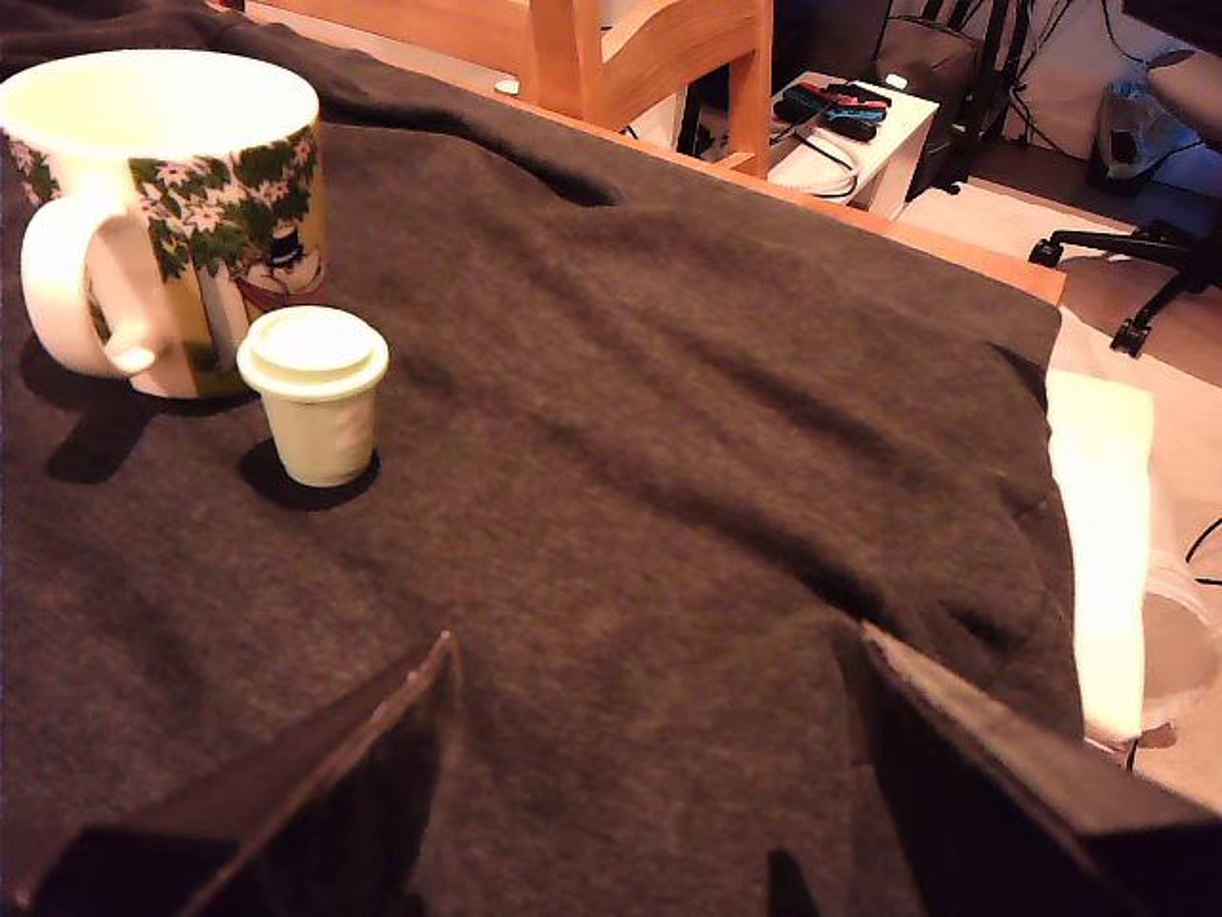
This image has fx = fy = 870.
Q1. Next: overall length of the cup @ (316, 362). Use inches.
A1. 1.9 in

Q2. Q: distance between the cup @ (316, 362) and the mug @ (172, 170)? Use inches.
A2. 2.4 in

